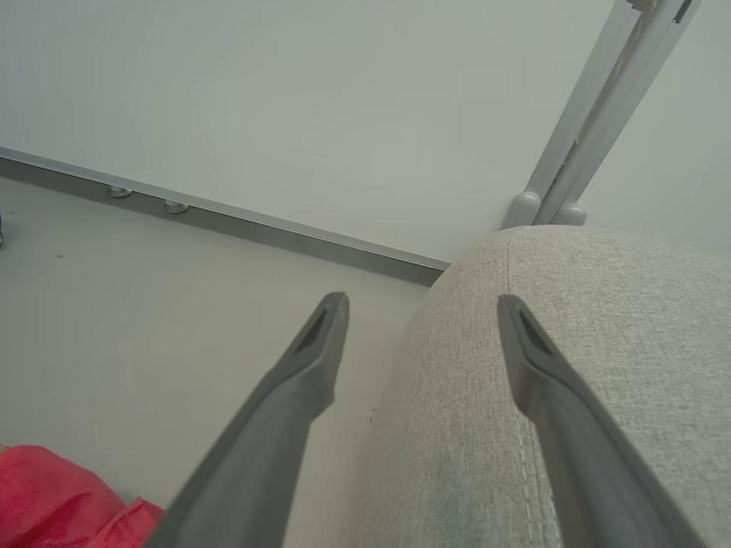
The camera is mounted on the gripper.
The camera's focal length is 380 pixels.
Q1. I'd like the distance from the camera to the point at <662, 158>.
A1. 46.3 centimeters

Q2. Find a pale wall panel. Give the pixel, then the depth in cm. Not visible? Then just say "unknown".
A2. <301, 91>, 51.7 centimeters

